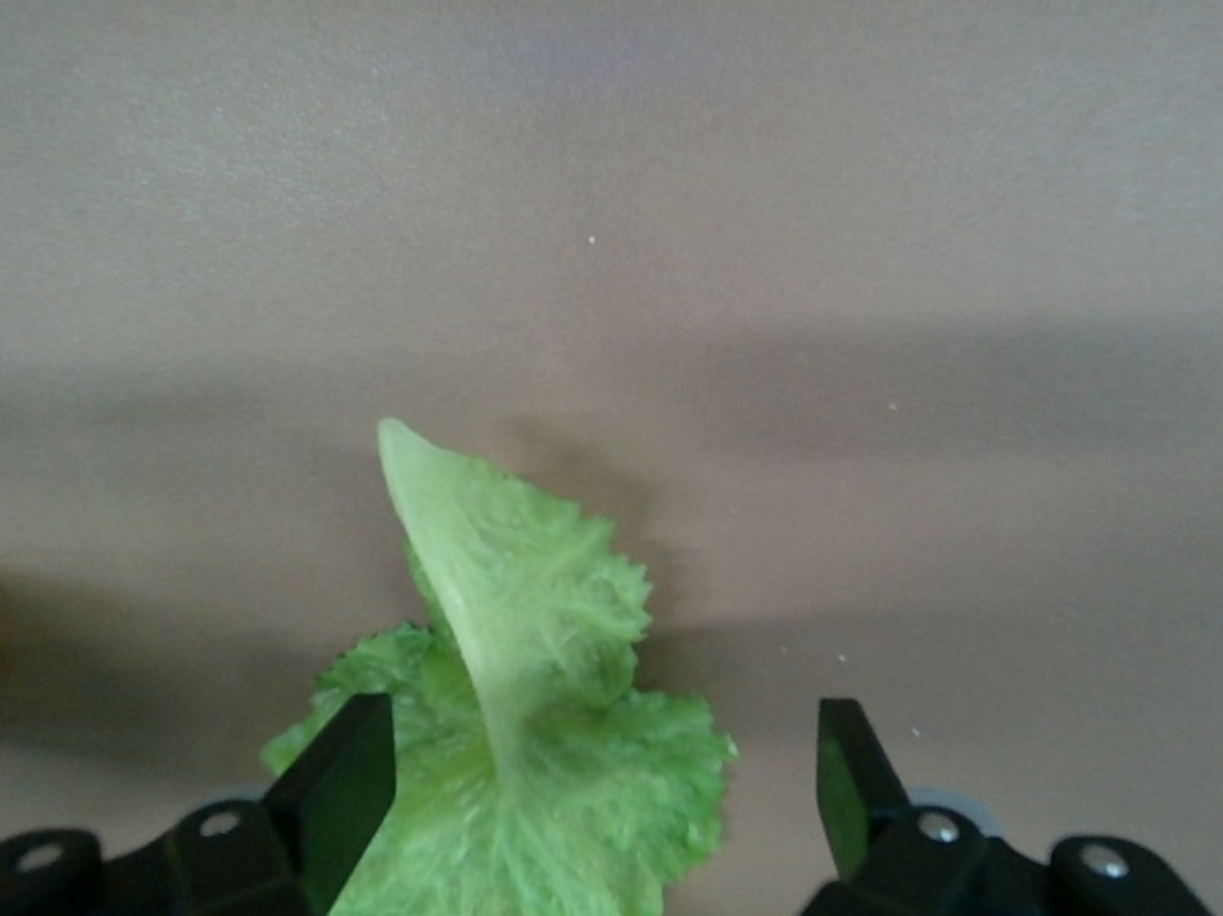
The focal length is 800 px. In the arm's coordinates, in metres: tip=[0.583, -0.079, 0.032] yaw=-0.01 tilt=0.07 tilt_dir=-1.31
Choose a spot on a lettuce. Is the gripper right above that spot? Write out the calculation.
Lettuce: at (516, 636)
Going straight down, the gripper lands at: (615, 681)
Gap right in the image ≈ -0.019 m
Gap up in the image ≈ 0.017 m
Image right, in the arm's axes = (cos(yaw), sin(yaw)) = (cos(-0.01), sin(-0.01)) = (1.000, -0.010)
Image up, in the arm's axes = (-sin(yaw), cos(yaw)) = (0.010, 1.000)
Move = gap right · image right + gap up · image up = -0.019 · (1.000, -0.010) + 0.017 · (0.010, 1.000) = (-0.019, 0.017) m
New position = tip + move = (0.583, -0.079) + (-0.019, 0.017) = (0.564, -0.062) m
Length of the move = √((-0.019)² + 0.017²) = 0.025 m
Lined up (within 0.02 m)? 0.025 ≥ 0.02, so no
